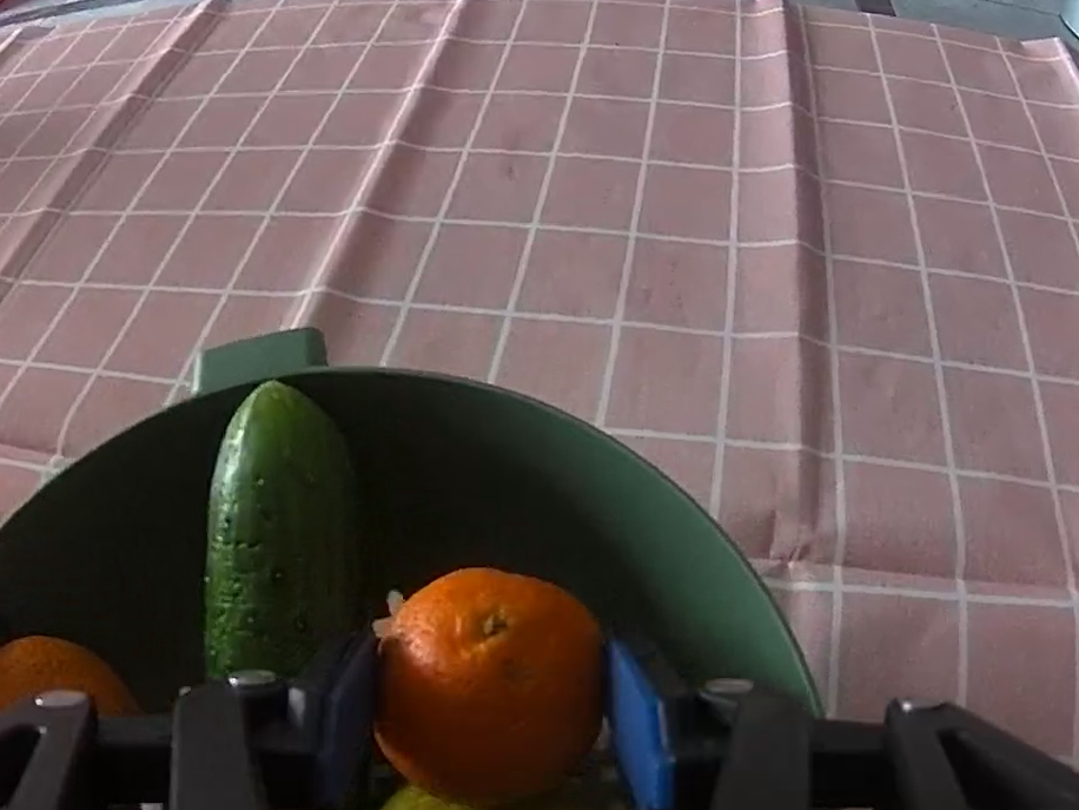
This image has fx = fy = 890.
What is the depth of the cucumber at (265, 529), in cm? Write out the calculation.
Real size ≈ 3.3 cm
Opposite edges: (207, 529), (356, 529)
Size in the image = 356 - 207 = 149 px
Distance from the camera = focal length · real size / size in the image = 890 · 3.3 / 149 = 19.7 cm
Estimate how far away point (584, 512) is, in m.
0.196
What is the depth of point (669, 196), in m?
0.347
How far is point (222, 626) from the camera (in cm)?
18.2
